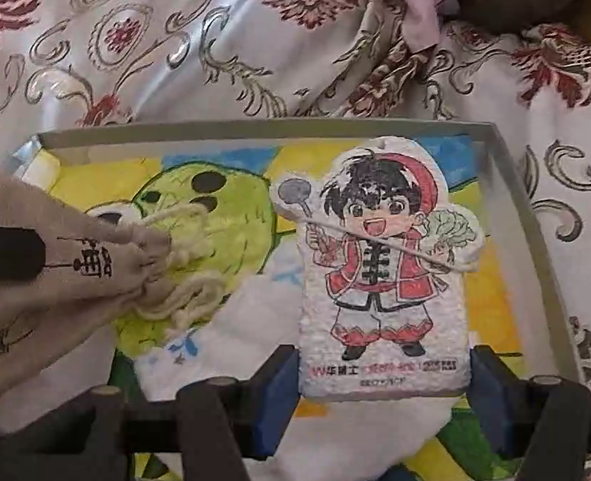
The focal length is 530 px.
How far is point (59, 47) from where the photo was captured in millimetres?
444

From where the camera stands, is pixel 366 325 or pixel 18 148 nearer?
pixel 366 325

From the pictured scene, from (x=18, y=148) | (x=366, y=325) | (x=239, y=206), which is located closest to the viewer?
(x=366, y=325)

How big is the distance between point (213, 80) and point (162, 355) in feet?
0.86

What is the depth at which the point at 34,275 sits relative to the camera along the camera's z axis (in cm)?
18.6

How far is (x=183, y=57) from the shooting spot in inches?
16.50

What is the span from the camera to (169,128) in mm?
377

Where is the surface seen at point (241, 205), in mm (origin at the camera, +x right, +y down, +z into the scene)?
(-35, -22, 336)

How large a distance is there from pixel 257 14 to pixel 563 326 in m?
0.38

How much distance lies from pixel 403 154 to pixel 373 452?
96 millimetres

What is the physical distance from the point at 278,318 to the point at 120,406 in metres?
0.13

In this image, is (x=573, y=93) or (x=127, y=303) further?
(x=573, y=93)

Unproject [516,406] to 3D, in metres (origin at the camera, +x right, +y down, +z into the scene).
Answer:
(0.042, 0.032, 0.092)

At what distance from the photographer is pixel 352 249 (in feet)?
0.49

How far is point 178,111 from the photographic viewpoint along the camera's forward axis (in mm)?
408

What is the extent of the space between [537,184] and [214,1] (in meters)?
0.32

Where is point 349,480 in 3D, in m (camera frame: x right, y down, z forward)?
(0.015, 0.076, 0.155)

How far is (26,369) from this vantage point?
196 millimetres

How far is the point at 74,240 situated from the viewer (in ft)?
0.70

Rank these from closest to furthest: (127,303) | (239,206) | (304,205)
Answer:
(304,205) < (127,303) < (239,206)

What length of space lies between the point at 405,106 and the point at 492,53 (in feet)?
0.35

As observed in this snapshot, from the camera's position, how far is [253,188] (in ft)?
1.14

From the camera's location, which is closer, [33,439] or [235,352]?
[33,439]
